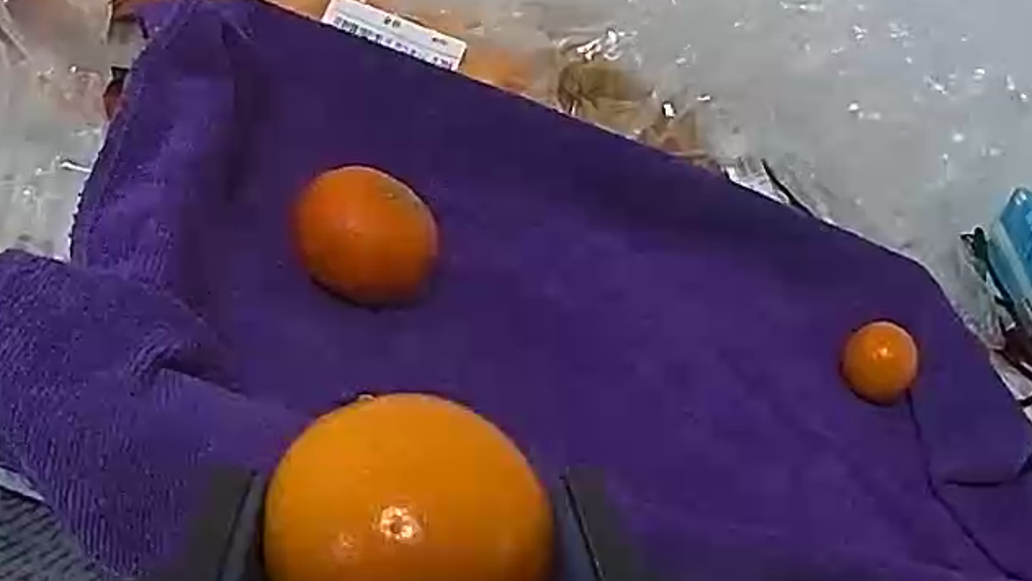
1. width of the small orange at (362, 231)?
4.0 cm
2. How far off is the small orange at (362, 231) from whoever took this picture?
27.1 cm
